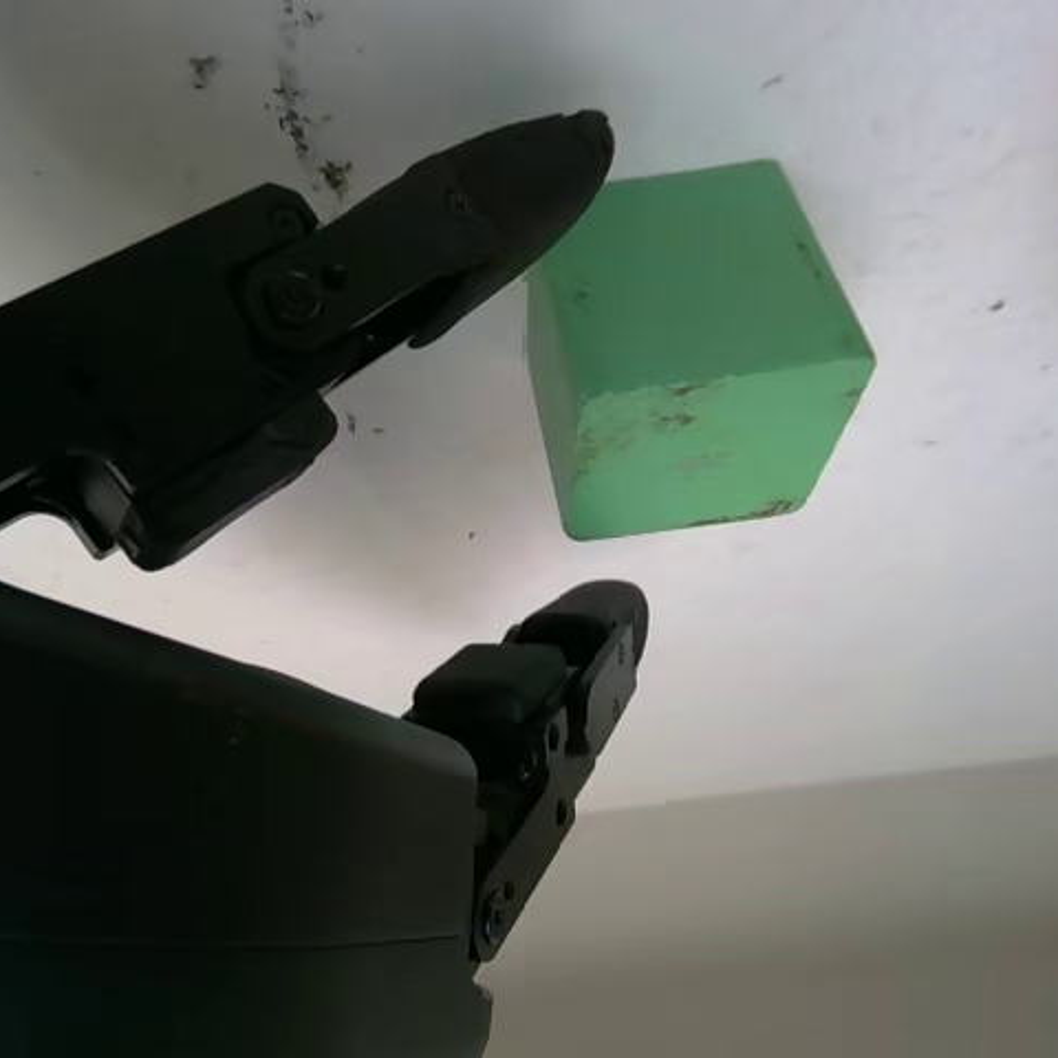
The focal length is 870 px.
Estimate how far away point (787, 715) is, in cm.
48.9
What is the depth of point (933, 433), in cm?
24.7
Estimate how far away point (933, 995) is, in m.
0.621
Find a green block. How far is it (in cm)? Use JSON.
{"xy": [693, 340], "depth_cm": 14.1}
